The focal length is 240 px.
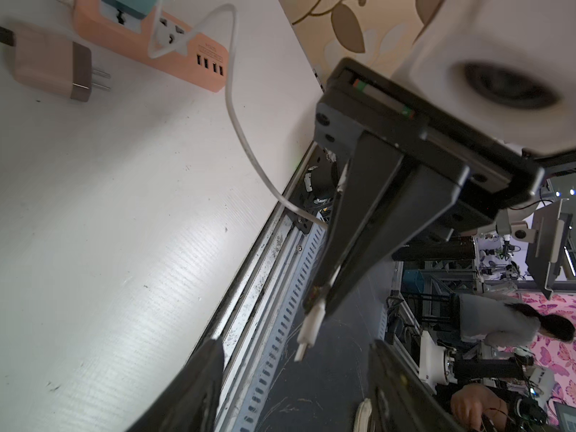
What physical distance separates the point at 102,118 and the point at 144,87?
0.059m

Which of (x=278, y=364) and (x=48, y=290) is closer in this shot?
(x=48, y=290)

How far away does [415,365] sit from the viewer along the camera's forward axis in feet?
2.491

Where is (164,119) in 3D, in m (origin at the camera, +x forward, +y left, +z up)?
(0.288, 0.145, 0.106)

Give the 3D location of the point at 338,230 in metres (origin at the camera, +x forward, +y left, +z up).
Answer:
(0.119, -0.025, -0.007)

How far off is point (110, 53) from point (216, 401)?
1.042ft

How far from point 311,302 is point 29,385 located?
0.237 metres

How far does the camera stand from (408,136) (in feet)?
0.371

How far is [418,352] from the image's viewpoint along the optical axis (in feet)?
2.636

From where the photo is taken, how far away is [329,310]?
114 millimetres

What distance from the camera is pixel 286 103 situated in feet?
1.539

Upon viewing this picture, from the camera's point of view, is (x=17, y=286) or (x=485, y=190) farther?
(x=17, y=286)

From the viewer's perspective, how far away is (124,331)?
23.7 centimetres

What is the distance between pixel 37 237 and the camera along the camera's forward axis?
0.665ft

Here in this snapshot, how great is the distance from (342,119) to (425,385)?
939mm

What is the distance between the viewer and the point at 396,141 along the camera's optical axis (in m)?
0.113

